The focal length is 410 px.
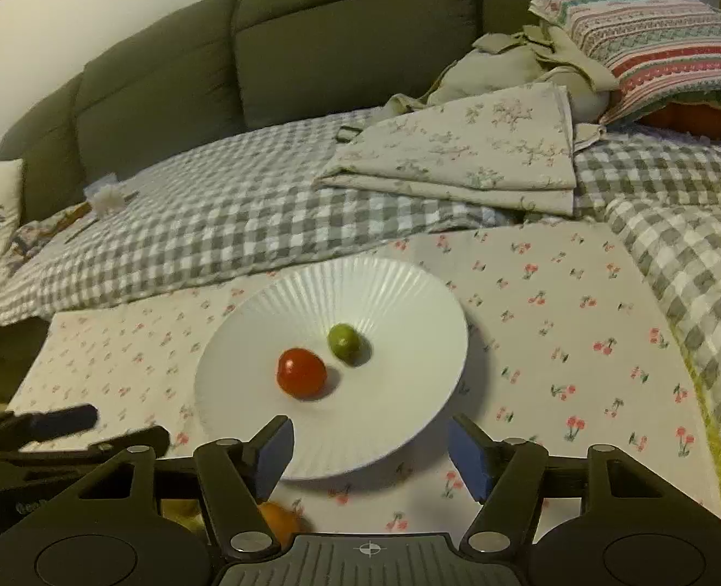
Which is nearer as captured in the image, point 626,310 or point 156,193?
point 626,310

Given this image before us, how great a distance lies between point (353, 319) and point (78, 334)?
0.447 metres

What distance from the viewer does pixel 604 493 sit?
6.0 centimetres

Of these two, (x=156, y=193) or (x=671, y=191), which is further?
(x=156, y=193)

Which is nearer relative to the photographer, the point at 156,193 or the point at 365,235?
the point at 365,235

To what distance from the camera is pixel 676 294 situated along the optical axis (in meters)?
0.244

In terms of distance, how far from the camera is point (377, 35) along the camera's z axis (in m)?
0.745

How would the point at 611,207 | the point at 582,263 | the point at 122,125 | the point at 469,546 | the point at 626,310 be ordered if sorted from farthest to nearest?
the point at 122,125 → the point at 611,207 → the point at 582,263 → the point at 626,310 → the point at 469,546

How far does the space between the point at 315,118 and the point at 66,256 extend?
1.900 ft

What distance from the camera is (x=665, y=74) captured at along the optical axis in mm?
349

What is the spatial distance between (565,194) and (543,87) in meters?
0.184

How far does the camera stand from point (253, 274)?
1.524 ft

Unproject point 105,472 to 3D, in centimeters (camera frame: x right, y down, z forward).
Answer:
(-5.6, 3.7, 6.9)

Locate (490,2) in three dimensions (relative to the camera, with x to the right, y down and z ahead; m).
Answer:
(0.271, -0.637, 0.681)

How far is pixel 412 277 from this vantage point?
333 millimetres

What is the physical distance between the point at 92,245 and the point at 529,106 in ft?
2.253

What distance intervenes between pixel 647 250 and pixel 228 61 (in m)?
0.983

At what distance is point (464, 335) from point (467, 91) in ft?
1.541

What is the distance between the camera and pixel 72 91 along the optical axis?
966 millimetres

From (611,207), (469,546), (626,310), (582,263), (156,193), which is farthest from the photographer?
(156,193)

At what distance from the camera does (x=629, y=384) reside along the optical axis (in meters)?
0.224

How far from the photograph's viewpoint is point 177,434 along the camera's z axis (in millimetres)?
313

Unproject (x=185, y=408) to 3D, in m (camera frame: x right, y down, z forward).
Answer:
(-0.159, 0.102, 0.333)
